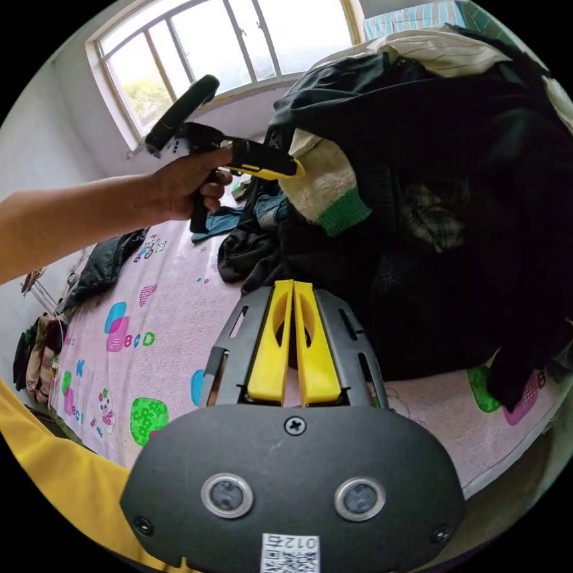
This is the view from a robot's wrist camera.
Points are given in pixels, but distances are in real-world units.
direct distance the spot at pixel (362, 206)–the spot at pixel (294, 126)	19.4 cm
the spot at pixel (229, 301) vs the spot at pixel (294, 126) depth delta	16.0 cm
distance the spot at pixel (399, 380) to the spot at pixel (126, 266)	103.1 cm
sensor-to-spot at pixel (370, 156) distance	23.1 cm
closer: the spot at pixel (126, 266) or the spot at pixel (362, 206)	the spot at pixel (362, 206)
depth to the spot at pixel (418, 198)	26.9 cm
